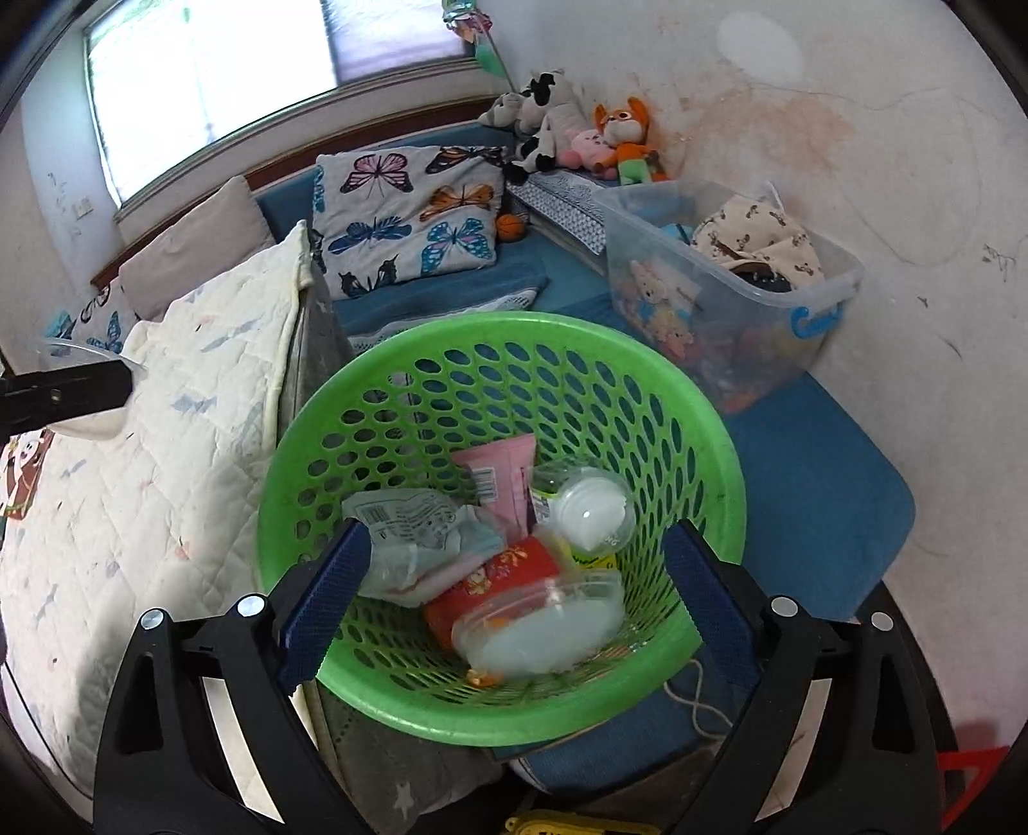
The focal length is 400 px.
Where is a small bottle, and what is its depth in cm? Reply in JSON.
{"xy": [583, 503], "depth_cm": 29.4}
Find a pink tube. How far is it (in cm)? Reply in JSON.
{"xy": [501, 465], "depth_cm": 34.2}
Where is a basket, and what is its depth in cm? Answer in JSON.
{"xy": [448, 386], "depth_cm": 31.1}
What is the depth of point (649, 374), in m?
0.24
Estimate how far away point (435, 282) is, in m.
0.97
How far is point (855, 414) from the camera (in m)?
0.53
